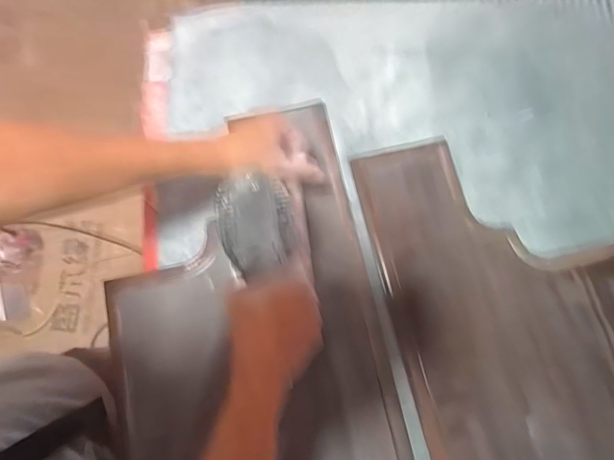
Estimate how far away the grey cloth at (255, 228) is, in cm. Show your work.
Edges: (251, 173), (251, 281)
Real span ≈ 10.9 cm
Span in the image = 281 - 173 = 108 px
Focal length ≈ 390 px
Depth = focal length * real span / span in the image = 390 * 10.9 / 108 = 39.4 cm
